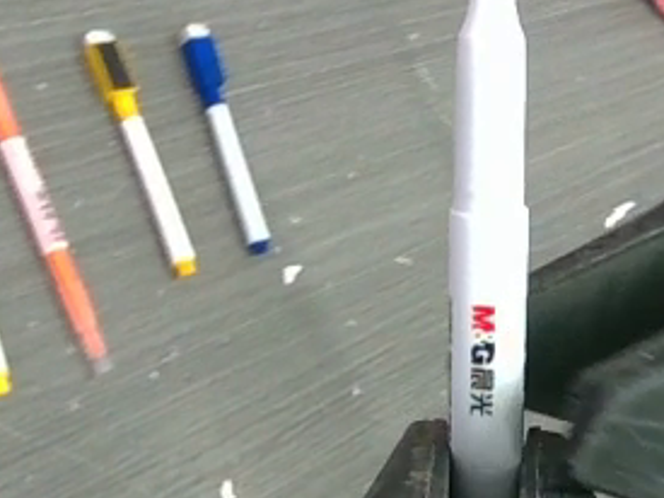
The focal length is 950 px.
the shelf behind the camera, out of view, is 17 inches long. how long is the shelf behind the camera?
17 inches
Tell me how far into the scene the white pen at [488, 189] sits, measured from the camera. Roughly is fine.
Roughly 5 inches
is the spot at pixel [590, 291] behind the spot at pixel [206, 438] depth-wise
No
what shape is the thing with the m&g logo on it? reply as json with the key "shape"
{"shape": "cylinder"}
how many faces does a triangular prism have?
five faces
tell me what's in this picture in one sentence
a gripper holds a white m&g pen over a scuffed grey surface where a few markers with orange, yellow and blue parts are lying.
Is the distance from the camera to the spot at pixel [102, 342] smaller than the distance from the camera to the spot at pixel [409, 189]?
Yes
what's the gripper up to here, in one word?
grasping
